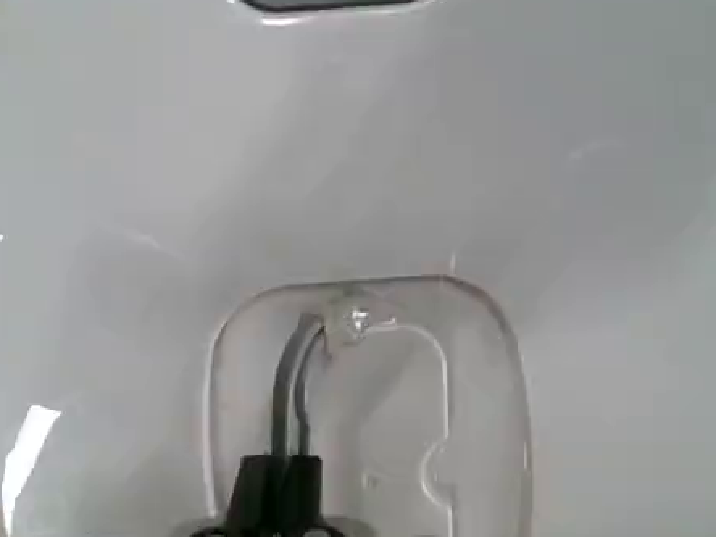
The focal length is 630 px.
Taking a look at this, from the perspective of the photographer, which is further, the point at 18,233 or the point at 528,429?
the point at 528,429

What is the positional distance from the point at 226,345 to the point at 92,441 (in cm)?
4.7

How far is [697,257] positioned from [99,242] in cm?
16.9

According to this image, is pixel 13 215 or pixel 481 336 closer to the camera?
pixel 13 215

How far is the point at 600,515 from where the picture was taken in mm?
194

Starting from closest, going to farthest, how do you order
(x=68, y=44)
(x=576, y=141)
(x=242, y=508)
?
(x=242, y=508), (x=68, y=44), (x=576, y=141)

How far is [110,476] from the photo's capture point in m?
0.18

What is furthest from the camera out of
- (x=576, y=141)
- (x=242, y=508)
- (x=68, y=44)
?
(x=576, y=141)

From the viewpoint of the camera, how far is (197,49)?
0.524 ft

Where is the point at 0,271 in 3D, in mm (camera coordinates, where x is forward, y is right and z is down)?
(161, -96, 1)

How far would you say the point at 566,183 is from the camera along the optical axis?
0.584ft

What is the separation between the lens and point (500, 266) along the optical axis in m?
0.18

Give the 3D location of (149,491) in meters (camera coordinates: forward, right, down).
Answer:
(0.181, -0.062, 0.066)

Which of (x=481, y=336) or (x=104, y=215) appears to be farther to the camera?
(x=481, y=336)

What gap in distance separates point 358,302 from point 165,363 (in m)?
0.06

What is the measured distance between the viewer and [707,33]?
0.555 ft

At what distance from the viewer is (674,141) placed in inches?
6.91

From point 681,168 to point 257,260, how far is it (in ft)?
0.40

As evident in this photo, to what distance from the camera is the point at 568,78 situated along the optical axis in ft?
0.56

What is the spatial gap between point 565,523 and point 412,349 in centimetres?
7.1

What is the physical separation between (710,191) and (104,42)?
0.554ft

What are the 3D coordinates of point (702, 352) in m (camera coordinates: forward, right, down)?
(0.188, 0.100, 0.025)

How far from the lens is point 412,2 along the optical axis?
160 mm
